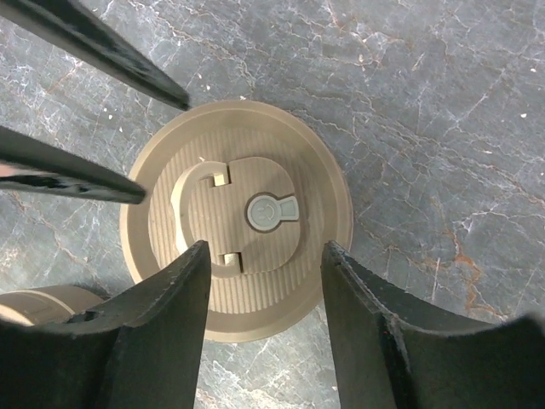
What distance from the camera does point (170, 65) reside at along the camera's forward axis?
0.846 feet

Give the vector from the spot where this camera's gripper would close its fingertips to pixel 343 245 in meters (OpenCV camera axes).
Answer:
(0.034, 0.001, 0.014)

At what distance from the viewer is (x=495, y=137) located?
0.21m

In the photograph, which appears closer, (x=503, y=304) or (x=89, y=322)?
(x=89, y=322)

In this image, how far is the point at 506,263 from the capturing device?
20.2cm

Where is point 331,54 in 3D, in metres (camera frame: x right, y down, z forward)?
(0.037, -0.095, 0.232)

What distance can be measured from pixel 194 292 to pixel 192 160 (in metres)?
0.09

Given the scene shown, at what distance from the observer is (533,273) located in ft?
0.65

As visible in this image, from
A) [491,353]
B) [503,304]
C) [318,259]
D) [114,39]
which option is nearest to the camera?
[491,353]

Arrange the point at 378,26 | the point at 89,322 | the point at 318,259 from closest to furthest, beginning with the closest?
1. the point at 89,322
2. the point at 318,259
3. the point at 378,26

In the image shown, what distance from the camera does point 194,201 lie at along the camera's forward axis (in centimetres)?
18.0

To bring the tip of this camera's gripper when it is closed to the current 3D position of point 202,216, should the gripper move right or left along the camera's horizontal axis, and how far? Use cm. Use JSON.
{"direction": "left", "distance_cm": 3.1}

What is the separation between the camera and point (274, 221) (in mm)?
169

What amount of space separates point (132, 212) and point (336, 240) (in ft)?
0.34

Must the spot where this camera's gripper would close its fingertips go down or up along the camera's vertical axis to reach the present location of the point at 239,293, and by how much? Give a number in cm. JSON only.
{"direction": "down", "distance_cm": 2.6}

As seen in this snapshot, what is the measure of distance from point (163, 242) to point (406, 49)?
7.12 inches

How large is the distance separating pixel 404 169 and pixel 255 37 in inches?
5.12

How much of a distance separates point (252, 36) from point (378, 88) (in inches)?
3.57

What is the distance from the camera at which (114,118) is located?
0.870ft

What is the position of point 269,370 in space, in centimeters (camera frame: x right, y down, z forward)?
(-0.2, 10.3, 22.7)

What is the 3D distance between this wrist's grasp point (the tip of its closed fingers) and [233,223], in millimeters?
31

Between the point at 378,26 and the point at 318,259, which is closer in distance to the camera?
the point at 318,259

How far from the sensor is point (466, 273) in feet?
0.68

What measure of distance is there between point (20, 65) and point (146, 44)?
4.43 inches

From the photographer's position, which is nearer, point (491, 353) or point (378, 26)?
point (491, 353)

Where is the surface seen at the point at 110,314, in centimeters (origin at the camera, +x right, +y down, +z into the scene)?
(-3.3, 2.3, 7.5)

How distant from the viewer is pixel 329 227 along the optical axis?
167mm
